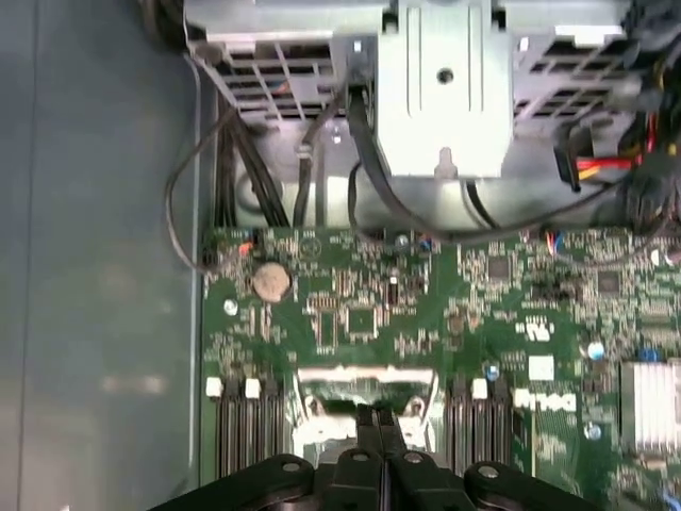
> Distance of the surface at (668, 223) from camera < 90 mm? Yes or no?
no
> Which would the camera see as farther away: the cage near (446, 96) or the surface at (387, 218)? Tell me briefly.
The surface at (387, 218), I'd say.
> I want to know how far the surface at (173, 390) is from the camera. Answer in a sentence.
It's roughly 209 mm from the lens.
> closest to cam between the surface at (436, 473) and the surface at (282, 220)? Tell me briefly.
The surface at (436, 473), I think.
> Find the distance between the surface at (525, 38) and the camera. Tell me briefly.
Looks like 158 mm.
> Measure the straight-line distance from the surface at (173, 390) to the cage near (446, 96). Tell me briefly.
Just about 182 mm.
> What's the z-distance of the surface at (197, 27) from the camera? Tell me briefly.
Close to 162 mm.
